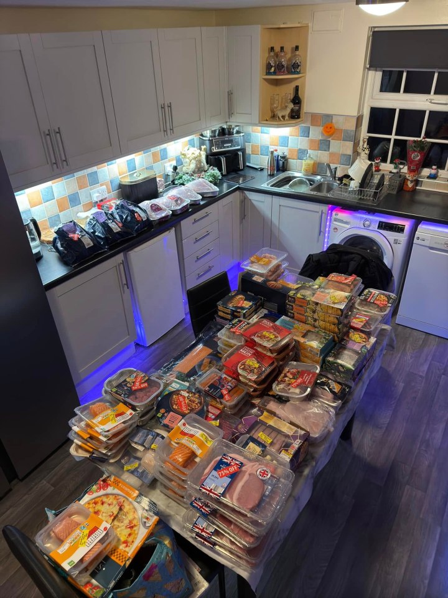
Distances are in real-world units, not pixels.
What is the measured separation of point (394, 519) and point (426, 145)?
2843 mm

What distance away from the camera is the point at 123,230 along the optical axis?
2.86 metres

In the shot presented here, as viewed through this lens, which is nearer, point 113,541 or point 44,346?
point 113,541

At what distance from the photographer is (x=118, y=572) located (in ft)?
3.82

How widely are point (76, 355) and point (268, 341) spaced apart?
61.0 inches

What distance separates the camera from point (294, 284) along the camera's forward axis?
7.22 feet

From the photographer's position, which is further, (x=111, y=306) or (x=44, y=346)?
(x=111, y=306)

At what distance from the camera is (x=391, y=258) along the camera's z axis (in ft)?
11.0

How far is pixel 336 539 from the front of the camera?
6.93 feet

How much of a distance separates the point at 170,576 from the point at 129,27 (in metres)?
3.45

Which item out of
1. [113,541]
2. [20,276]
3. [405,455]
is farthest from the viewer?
[405,455]

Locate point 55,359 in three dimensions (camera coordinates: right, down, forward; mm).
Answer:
(-982, 349, 2430)

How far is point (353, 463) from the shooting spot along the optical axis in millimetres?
2469

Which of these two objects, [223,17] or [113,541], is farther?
[223,17]

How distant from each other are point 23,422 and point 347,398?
69.0 inches

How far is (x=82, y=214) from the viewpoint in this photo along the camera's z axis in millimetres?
3053

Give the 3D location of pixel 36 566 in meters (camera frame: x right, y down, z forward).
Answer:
(-0.52, 0.74, 1.15)

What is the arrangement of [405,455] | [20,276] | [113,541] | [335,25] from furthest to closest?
[335,25]
[405,455]
[20,276]
[113,541]

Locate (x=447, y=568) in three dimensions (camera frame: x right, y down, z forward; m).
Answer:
(1.06, 1.28, 1.99)

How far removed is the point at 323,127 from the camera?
12.6 ft

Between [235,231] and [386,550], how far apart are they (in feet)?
9.44

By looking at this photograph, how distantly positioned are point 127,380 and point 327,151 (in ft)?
10.2

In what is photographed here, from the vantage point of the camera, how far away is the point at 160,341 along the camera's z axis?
349 cm
